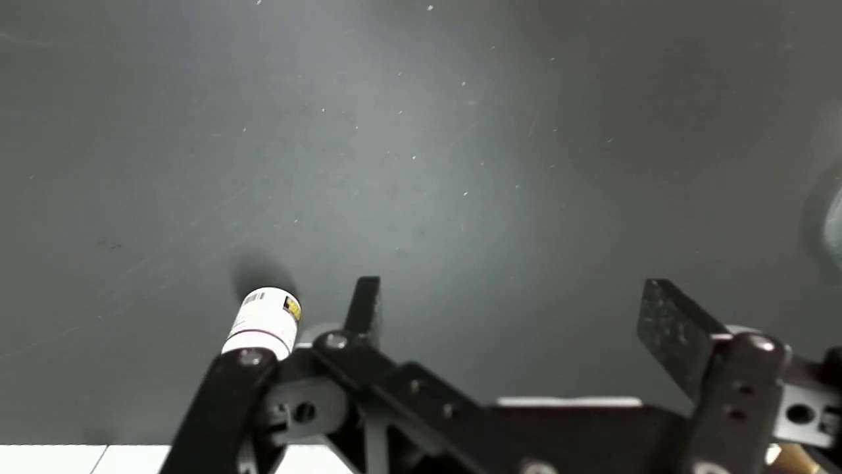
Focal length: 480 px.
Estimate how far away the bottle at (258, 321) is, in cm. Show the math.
Actual size ~ 5.4 cm
Endpoints: (236, 317), (297, 330)
Apparent size = sqrt((297 - 236)**2 + (330 - 317)**2) = 62 px
Depth = focal length * actual size / apparent size = 480 * 5.4 / 62 = 41.8 cm
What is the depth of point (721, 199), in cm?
44.5
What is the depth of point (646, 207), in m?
0.444
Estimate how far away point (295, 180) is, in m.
0.408
